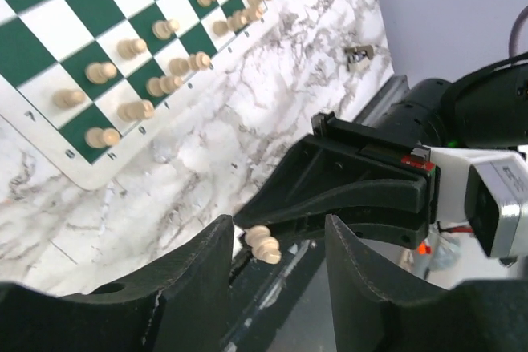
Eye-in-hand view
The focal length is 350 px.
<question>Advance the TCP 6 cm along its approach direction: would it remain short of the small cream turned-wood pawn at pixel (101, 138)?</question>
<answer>yes</answer>
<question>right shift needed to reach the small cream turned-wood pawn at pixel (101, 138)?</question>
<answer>no</answer>
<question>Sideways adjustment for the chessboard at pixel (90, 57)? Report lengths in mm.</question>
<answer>Relative to the jaws, the side-to-side position of the chessboard at pixel (90, 57) is 161 mm to the left.</answer>
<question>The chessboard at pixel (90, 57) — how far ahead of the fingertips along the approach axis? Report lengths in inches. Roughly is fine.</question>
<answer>The remaining forward travel before the fingers are even with the chessboard at pixel (90, 57) is 7 in.</answer>
